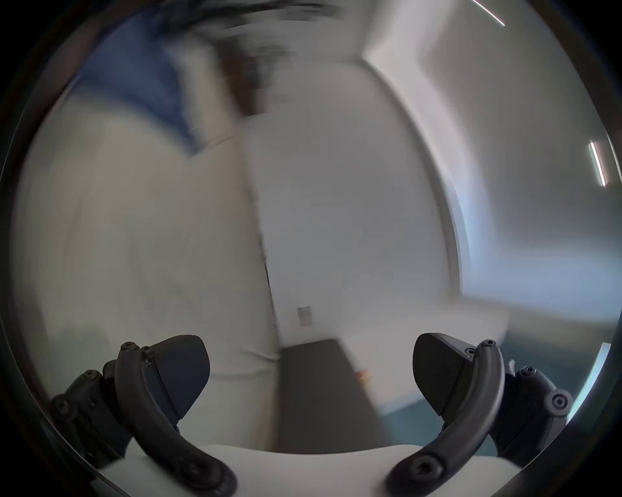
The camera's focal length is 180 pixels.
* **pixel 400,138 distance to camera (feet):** 4.6
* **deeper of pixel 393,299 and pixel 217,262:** pixel 393,299
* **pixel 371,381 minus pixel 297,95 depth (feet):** -1.2
